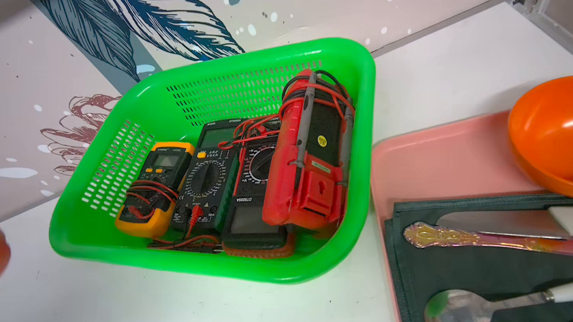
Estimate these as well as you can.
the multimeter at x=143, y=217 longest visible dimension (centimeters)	13.9
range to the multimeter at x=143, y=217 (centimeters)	34.3
